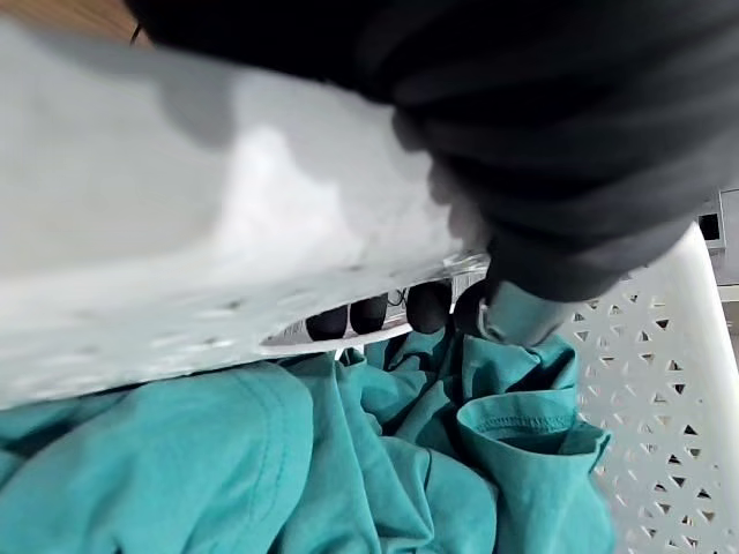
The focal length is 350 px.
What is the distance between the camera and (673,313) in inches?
6.75

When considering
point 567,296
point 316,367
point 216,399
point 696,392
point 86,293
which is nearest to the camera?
point 86,293

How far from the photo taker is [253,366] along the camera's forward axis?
114mm

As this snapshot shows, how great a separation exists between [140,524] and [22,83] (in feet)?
0.31

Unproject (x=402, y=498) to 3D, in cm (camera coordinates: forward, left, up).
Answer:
(12.4, -0.9, -7.4)

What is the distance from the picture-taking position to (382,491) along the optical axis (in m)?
0.12

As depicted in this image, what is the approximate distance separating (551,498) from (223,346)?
141mm

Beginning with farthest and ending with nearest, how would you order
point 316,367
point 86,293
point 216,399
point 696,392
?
point 696,392 → point 316,367 → point 216,399 → point 86,293

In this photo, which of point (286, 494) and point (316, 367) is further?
point (316, 367)

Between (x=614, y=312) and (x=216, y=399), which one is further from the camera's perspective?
(x=614, y=312)

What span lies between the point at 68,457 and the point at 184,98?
97mm

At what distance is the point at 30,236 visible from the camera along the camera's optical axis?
39mm

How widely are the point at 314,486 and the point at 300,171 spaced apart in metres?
0.10

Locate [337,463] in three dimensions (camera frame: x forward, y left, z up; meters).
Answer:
(0.117, 0.013, -0.058)

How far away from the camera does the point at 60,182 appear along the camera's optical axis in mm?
39

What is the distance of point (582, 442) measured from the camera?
0.508 feet

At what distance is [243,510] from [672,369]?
20.1cm

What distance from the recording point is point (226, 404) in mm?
104

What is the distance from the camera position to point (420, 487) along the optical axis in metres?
0.13

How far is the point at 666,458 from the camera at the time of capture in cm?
17.8

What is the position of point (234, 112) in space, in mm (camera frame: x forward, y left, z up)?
(43, 18, 22)

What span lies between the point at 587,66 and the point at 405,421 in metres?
0.15

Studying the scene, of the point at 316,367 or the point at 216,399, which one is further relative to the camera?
the point at 316,367
